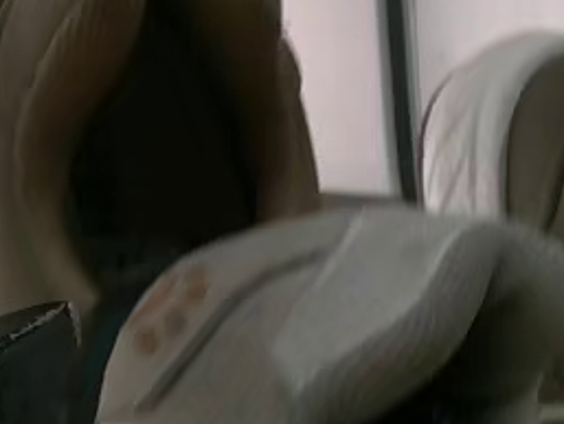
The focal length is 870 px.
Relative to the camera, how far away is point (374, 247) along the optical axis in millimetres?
101

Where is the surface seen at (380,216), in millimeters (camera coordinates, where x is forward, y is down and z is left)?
(107, 1, -12)

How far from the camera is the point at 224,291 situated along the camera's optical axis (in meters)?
0.107

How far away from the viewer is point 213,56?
0.562ft

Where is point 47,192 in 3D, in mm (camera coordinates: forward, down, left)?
(154, -3, 41)

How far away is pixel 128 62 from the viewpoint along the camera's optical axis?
163mm

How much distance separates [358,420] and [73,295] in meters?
0.070

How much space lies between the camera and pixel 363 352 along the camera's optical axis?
90 mm

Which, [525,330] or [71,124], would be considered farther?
[71,124]

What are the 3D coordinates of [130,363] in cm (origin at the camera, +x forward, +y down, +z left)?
(11.0, 1.9, 1.9)

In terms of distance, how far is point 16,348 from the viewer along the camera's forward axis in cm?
8.6

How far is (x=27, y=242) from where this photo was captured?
150mm

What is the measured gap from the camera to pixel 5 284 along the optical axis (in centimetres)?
15.1

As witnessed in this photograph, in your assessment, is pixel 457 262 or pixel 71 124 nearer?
pixel 457 262

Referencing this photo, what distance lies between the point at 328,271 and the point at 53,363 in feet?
0.110

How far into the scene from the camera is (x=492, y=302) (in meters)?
0.104

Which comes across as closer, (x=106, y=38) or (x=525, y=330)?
(x=525, y=330)

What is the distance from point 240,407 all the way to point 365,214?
0.030m
